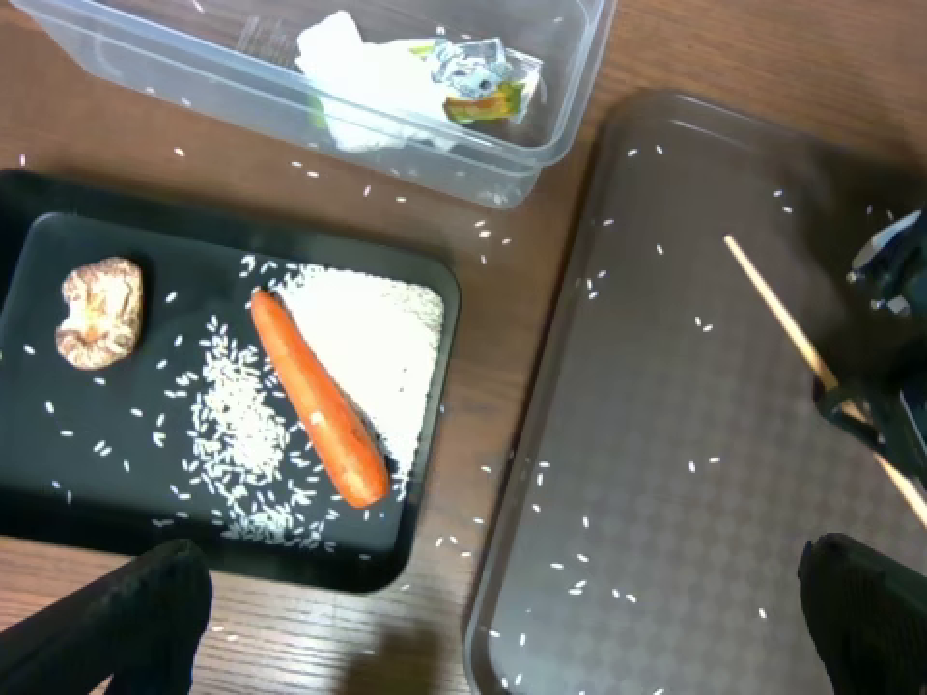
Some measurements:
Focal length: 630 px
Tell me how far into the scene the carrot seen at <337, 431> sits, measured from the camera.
approximately 34.8 cm
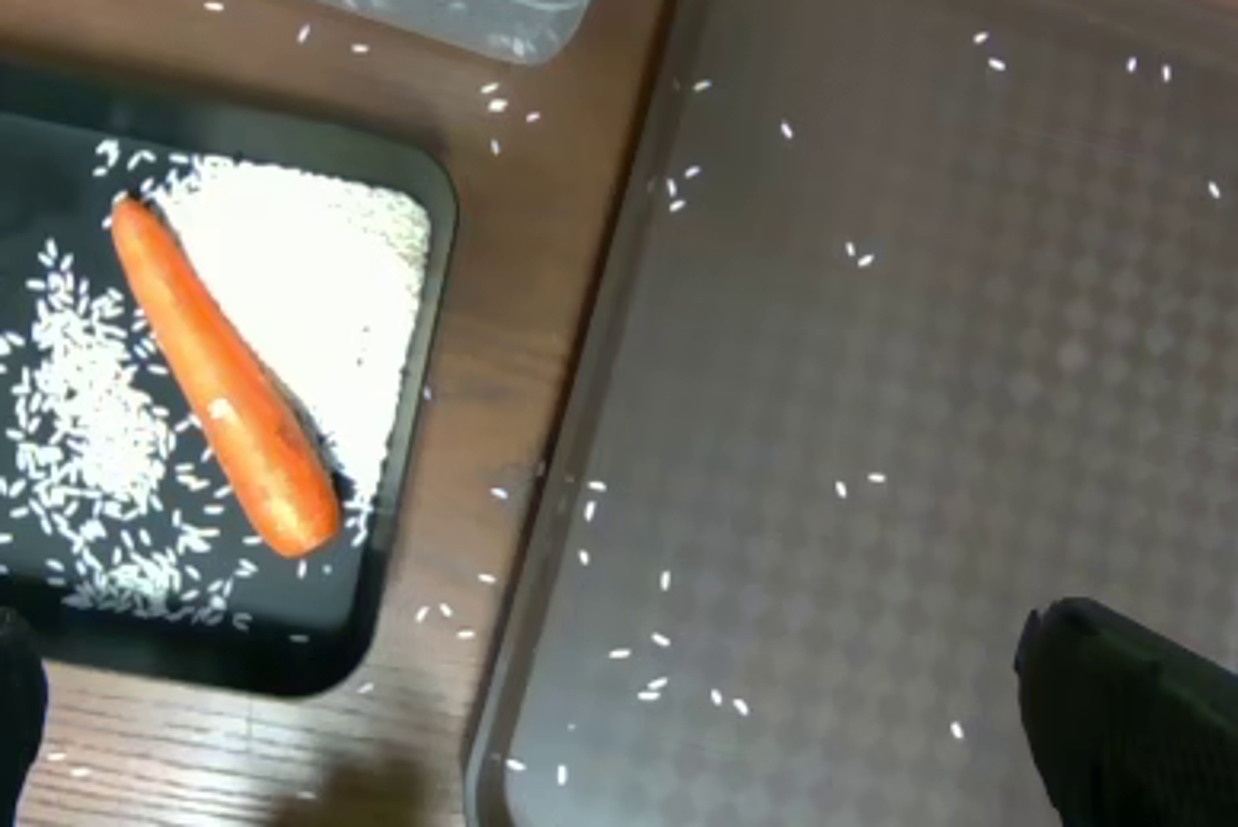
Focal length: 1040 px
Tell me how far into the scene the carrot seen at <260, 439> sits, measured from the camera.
approximately 34.8 cm
